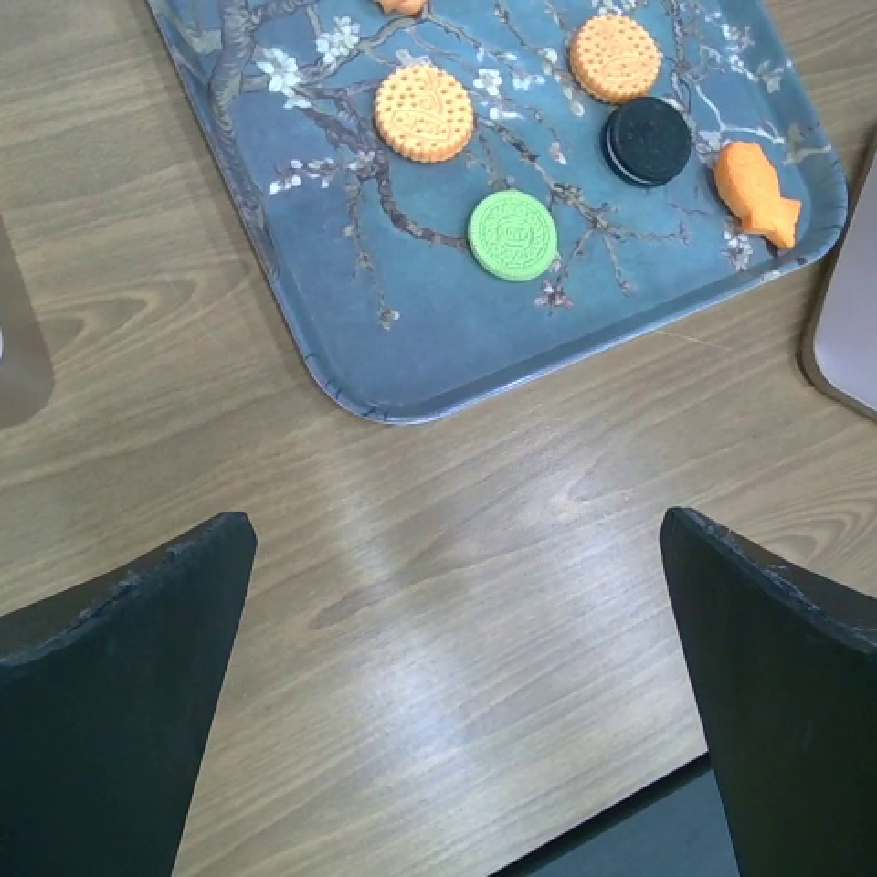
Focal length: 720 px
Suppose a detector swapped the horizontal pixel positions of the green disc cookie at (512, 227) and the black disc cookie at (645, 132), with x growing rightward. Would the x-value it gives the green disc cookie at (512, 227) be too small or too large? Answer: too large
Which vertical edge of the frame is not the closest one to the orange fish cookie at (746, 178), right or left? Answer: left
